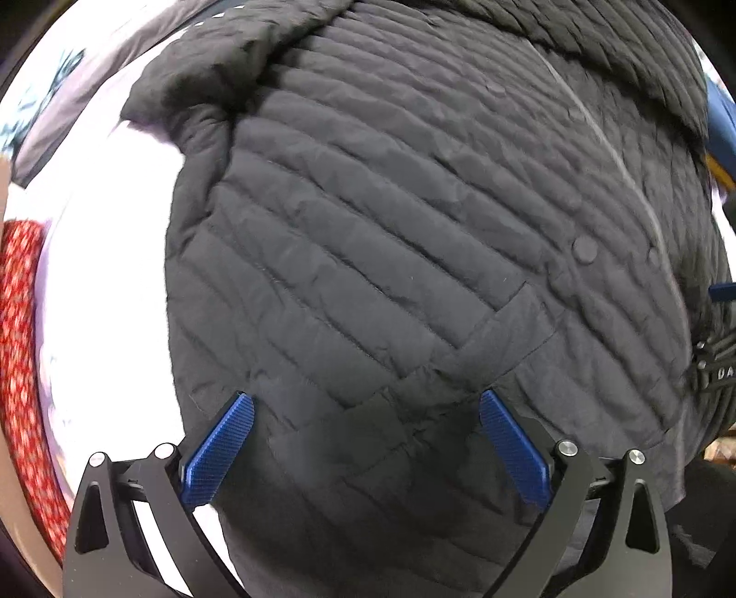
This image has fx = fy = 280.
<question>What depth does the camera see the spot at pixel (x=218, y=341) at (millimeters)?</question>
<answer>122 mm.</answer>
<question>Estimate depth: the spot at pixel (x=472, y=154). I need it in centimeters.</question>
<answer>13 cm.</answer>
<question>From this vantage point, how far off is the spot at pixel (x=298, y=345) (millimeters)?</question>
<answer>120 mm.</answer>
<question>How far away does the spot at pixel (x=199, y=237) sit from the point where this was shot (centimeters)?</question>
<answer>13 cm.</answer>
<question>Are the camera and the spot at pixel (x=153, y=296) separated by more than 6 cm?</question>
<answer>Yes.</answer>
